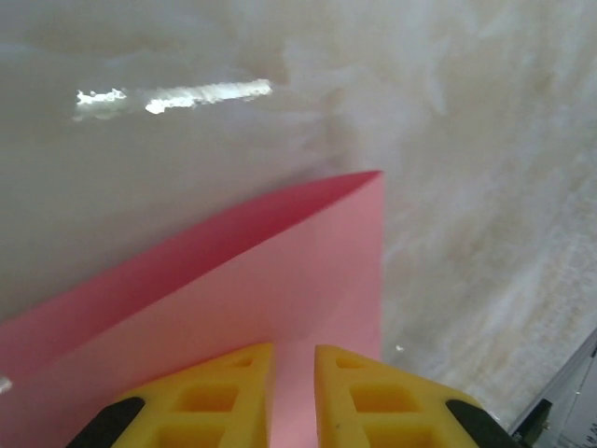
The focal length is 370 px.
If you measured straight from the spot at pixel column 244, row 359 to the spot at pixel column 65, row 364 with a ruler, what would you get, in mm?

About 34 mm.

Range to the spot at pixel column 455, row 102, in mm?

About 132 mm.

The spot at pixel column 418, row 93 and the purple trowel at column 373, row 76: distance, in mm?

No purple trowel visible.

Find the paper. Give the pixel, then the depth in mm.

column 308, row 280, 95 mm

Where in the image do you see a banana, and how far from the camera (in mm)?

No banana in view.

